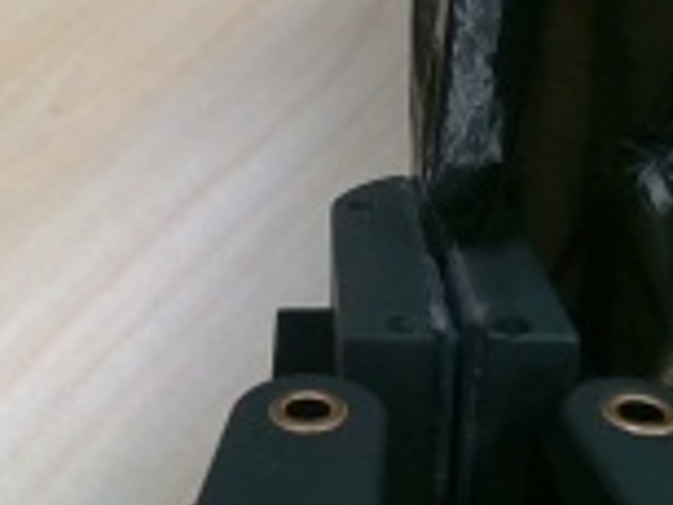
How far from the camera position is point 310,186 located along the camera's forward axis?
26.1 cm

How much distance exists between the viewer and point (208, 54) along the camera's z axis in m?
0.287

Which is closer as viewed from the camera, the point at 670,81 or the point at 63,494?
the point at 670,81

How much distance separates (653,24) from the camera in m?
0.090

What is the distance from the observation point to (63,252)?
0.241 metres

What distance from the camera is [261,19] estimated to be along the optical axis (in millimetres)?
299

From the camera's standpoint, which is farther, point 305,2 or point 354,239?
point 305,2

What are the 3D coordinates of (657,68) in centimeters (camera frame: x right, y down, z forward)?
(3.1, -1.8, 9.1)

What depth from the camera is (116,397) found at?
0.220 meters

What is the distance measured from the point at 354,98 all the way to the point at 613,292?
0.181 m

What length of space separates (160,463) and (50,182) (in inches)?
3.37

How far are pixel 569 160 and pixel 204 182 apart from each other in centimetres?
16.6

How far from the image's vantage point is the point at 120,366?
22.4 centimetres

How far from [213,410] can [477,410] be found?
5.72 inches

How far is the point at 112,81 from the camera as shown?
0.276m

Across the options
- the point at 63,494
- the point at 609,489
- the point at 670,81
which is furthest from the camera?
the point at 63,494

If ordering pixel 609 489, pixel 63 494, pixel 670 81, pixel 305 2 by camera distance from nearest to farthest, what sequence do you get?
pixel 609 489 < pixel 670 81 < pixel 63 494 < pixel 305 2

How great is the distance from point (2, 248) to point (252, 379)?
73mm

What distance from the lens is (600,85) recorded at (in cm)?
9.5

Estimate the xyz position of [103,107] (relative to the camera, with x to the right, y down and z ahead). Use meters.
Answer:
(-0.067, -0.042, 0.270)

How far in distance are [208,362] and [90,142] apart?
77 millimetres

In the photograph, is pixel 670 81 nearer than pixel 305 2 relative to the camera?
Yes

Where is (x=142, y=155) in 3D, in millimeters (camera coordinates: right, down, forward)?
(-53, -27, 261)
